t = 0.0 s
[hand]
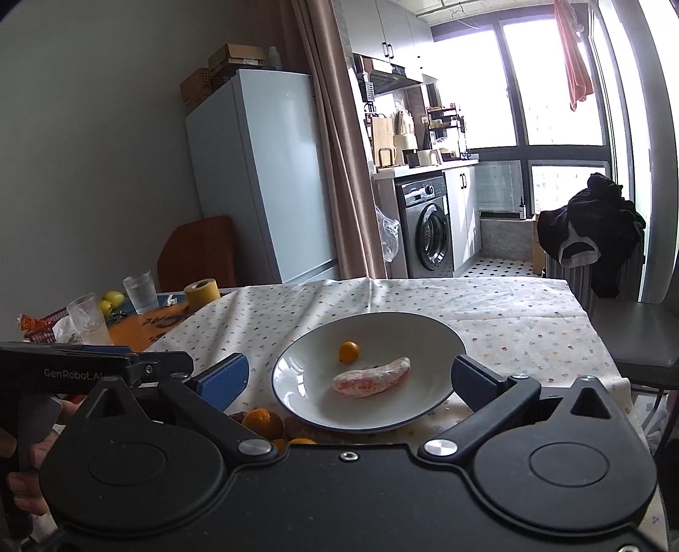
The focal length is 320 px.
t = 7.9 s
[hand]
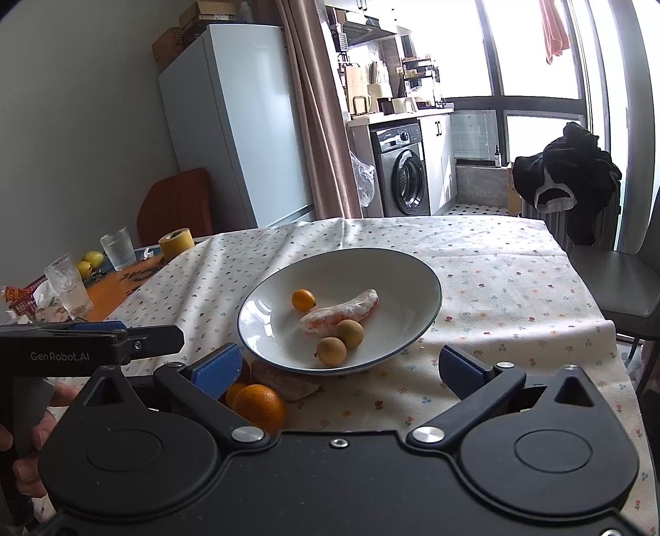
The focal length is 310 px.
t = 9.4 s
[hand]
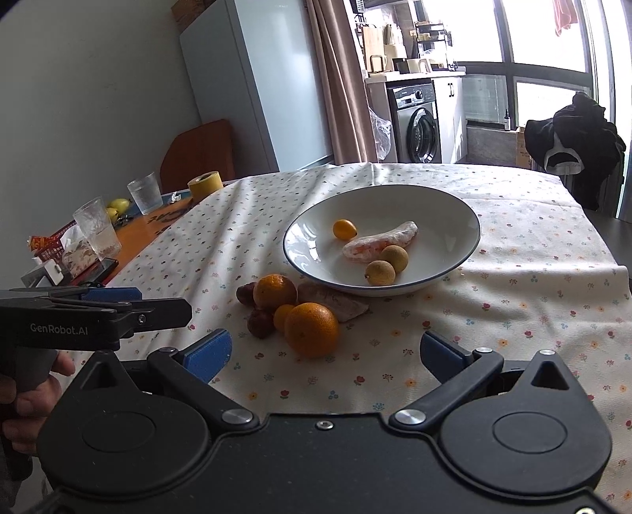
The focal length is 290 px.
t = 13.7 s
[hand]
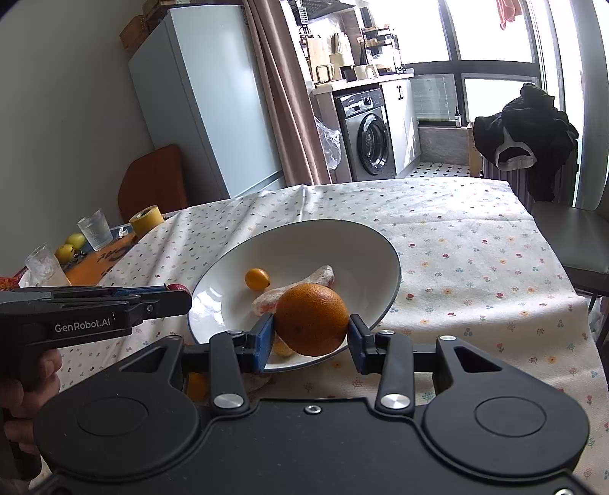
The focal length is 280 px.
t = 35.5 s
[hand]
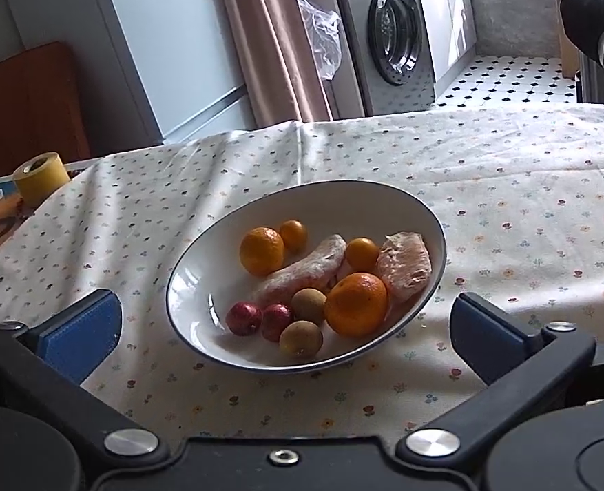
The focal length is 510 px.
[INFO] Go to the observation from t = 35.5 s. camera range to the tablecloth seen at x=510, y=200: 42.0 cm
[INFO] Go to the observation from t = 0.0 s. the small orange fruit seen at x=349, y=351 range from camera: 37.9 cm
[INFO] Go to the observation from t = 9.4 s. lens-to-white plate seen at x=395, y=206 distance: 36.4 cm
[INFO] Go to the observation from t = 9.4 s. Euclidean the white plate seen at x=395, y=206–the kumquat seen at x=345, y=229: 7.8 cm
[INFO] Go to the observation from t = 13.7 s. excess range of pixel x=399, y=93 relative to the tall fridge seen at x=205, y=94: 114.9 cm
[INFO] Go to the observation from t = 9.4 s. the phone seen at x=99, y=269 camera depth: 45.9 cm
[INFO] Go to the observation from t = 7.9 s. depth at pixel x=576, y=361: 20.0 cm
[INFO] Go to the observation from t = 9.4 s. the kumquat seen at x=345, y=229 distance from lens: 34.2 cm
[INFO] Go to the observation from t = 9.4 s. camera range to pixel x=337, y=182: 53.4 cm
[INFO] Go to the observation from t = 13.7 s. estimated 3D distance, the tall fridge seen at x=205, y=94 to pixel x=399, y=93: 178.4 cm
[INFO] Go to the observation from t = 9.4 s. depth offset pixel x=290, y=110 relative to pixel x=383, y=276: 84.0 cm
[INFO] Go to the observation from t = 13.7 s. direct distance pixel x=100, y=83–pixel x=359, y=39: 233.8 cm
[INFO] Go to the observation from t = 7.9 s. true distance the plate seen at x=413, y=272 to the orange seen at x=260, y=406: 21.3 cm
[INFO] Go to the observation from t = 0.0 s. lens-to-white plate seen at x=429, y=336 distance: 36.5 cm
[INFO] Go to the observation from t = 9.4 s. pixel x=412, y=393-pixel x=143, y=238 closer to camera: pixel x=412, y=393
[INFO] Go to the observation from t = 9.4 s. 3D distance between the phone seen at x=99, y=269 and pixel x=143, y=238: 12.4 cm
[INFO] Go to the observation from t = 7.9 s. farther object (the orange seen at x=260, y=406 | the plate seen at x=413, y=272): the plate
